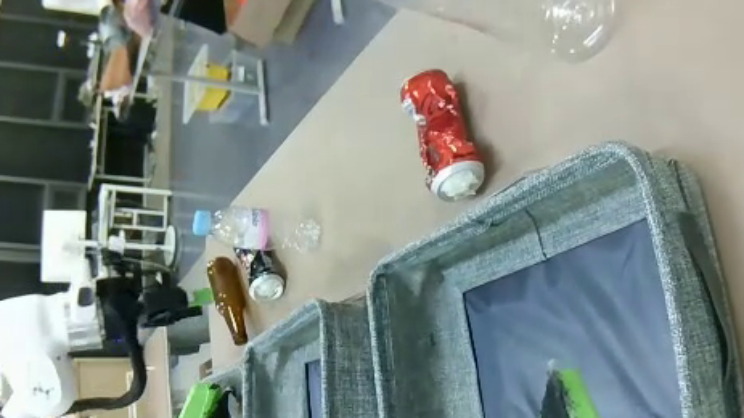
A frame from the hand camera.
how far the crushed red can seen at x=450, y=155 from the dark can seen at x=267, y=283
I need it in inches. Round it. Format: JSON

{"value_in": 19}

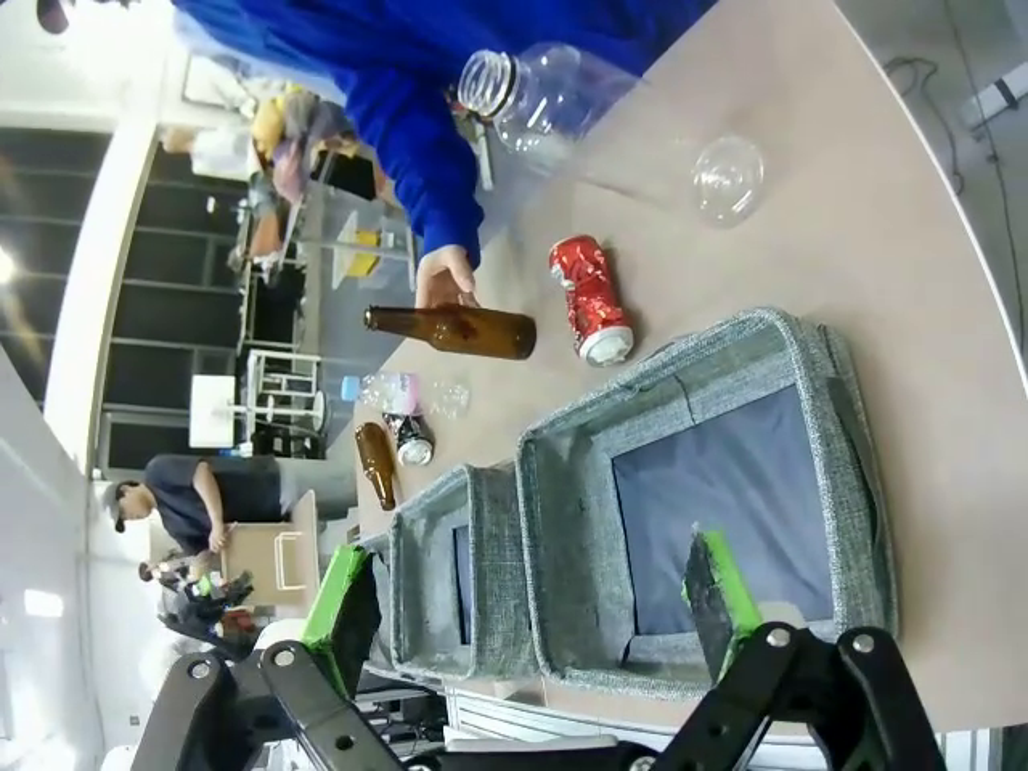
how far the dark can seen at x=415, y=448 from the red can seen at x=604, y=338
I need it in inches. Round it. Format: JSON

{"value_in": 19}

